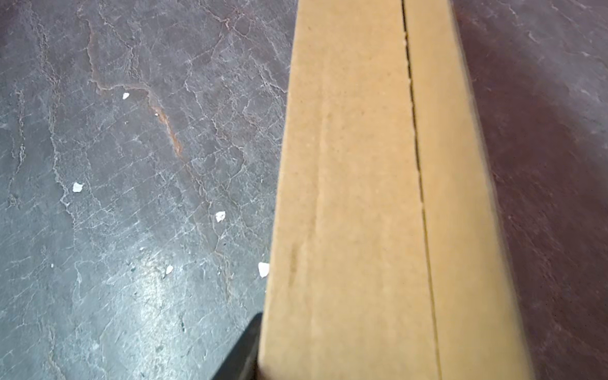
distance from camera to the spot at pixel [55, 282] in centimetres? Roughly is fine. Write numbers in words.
twenty-six centimetres
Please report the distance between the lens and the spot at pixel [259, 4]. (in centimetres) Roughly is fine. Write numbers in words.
thirty-three centimetres
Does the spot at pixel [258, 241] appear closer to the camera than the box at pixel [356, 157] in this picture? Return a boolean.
false
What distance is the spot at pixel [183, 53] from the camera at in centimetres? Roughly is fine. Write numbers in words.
thirty-two centimetres
